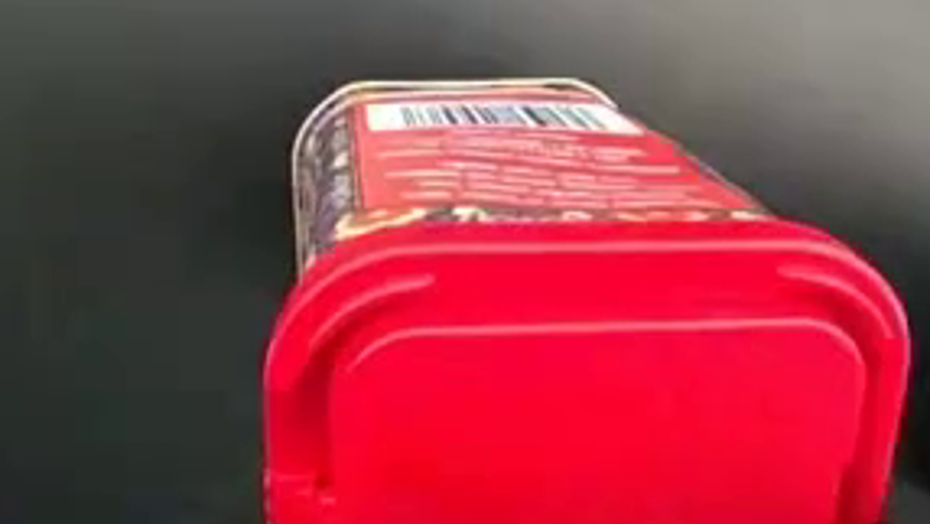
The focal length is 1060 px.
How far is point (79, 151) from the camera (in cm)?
18.6
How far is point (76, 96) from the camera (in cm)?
18.3
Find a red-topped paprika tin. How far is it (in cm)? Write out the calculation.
Position in the image: (586, 362)
Endpoints: (268, 483), (886, 483)
Span in pixels = 886 - 268 = 618 px
Actual span ≈ 4.8 cm
Distance = focal length × actual span / span in pixels = 1060 × 4.8 / 618 = 8.2 cm
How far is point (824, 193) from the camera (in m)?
0.201
